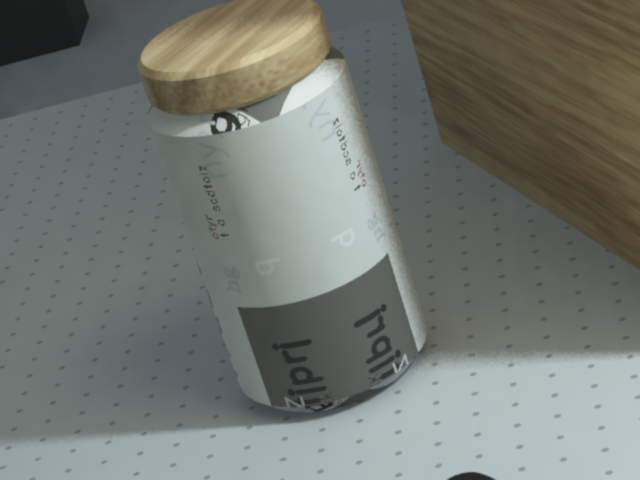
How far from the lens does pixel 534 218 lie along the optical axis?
0.81 m

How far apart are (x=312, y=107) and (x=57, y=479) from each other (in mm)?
158

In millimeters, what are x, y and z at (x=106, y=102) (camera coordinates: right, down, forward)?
(-101, -65, 1049)

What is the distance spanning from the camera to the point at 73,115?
1046 millimetres

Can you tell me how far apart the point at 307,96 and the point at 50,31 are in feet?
10.79

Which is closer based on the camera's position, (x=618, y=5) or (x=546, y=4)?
(x=618, y=5)

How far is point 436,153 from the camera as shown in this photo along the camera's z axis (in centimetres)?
88.5

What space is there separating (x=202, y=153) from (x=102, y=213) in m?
0.25

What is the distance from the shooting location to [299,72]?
0.68m

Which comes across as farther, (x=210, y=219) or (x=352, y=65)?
(x=352, y=65)

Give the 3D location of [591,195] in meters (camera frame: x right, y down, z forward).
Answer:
(0.094, -0.015, 0.762)

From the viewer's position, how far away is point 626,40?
68.0cm

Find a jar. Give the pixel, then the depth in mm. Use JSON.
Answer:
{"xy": [282, 203], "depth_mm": 687}

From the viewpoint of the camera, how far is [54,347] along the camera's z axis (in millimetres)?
827

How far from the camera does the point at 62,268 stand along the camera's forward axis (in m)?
0.89

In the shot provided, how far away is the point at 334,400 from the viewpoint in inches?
28.22

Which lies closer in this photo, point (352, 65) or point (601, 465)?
point (601, 465)

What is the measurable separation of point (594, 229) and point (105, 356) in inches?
7.24
